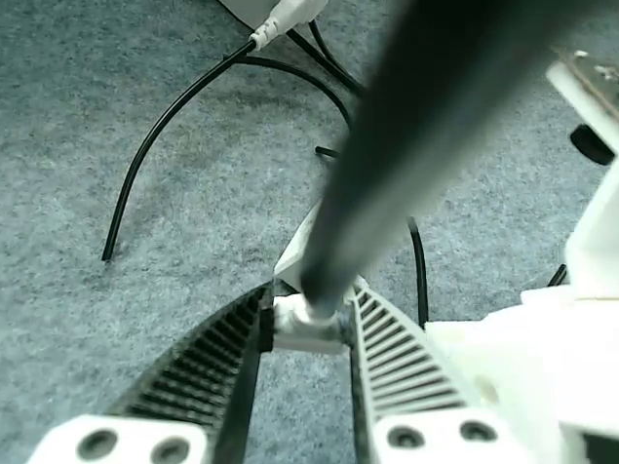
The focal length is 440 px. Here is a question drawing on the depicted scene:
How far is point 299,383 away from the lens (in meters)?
0.185

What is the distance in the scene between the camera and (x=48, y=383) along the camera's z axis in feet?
0.521

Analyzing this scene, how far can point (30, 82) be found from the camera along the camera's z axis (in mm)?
212

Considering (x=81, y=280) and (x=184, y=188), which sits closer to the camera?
(x=81, y=280)

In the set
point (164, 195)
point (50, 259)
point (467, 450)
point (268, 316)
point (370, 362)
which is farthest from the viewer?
point (164, 195)

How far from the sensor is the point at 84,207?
192mm

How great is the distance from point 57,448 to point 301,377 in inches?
4.97

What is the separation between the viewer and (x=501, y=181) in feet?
0.893

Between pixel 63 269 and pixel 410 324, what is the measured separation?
0.143 metres

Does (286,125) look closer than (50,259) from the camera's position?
No

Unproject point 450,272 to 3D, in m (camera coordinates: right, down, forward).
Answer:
(0.074, 0.021, 0.231)

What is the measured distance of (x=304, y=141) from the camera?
0.795 ft

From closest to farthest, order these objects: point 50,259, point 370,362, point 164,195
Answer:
point 370,362 < point 50,259 < point 164,195

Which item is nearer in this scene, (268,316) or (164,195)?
(268,316)

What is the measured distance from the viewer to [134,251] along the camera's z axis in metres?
0.190

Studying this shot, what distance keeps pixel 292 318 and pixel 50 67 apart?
0.188 m

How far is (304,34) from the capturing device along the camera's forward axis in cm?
28.0

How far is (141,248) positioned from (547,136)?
27.1 centimetres

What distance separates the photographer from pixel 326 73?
0.270 meters

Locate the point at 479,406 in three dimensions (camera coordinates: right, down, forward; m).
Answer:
(0.031, 0.032, 0.081)

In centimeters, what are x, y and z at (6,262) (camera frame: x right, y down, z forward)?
(-11.9, 1.2, 17.3)

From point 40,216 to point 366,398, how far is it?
163 mm

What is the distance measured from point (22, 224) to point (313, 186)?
131 mm
